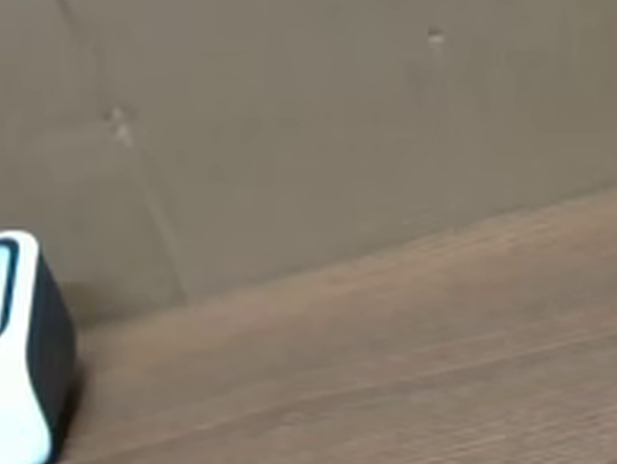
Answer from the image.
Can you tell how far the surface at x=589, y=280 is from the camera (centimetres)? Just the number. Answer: 52.7
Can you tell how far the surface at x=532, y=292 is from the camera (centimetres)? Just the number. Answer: 53.6
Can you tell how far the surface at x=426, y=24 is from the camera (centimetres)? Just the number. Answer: 60.0
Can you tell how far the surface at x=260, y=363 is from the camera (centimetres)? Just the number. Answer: 56.2
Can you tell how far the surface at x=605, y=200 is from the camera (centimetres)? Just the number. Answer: 60.8
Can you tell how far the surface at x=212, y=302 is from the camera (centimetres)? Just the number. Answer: 65.5
